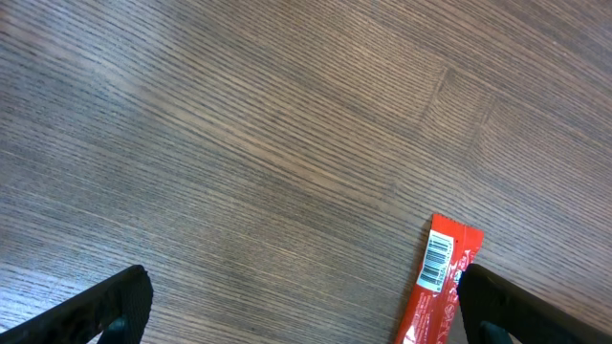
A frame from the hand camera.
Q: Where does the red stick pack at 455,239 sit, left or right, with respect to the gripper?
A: right
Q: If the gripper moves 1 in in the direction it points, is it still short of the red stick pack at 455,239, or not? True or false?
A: true
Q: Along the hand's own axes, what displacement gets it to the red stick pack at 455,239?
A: 3.5 in right / 1.7 in down / 3.0 in forward
